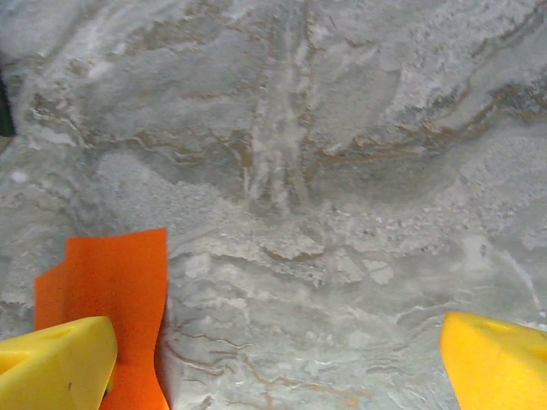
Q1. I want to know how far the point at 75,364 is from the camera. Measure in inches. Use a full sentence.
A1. The camera sees the point at 75,364 at a depth of 3.0 in.

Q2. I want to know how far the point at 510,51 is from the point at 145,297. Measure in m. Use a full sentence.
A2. distance from the point at 510,51 to the point at 145,297 is roughly 0.277 m

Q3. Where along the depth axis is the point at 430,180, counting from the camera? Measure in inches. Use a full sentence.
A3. The point at 430,180 appears at a camera distance of 6.9 in.

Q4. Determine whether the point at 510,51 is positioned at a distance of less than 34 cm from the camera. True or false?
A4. true

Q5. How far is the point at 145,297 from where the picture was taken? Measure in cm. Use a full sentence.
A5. Measured from the camera, the point at 145,297 is 25.5 cm away.

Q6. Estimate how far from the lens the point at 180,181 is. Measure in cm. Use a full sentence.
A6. From the lens, the point at 180,181 is about 25.5 cm away.

